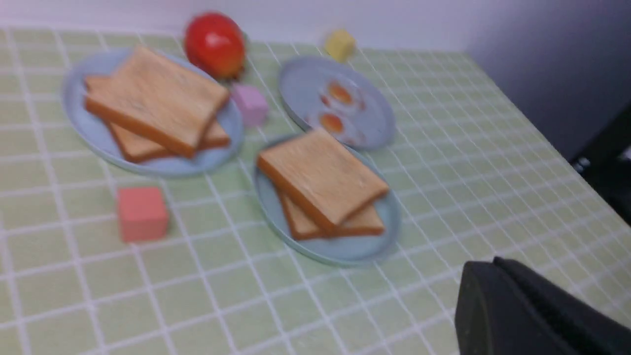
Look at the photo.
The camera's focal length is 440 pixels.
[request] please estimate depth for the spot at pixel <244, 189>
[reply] approx. 495 mm
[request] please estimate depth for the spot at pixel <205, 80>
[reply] approx. 529 mm
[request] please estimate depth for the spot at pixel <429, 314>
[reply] approx. 477 mm
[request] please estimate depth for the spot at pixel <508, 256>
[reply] approx. 606 mm
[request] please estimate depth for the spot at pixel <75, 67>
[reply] approx. 488 mm
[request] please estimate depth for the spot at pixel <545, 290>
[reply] approx. 95 mm
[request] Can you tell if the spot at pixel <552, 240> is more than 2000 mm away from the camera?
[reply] no
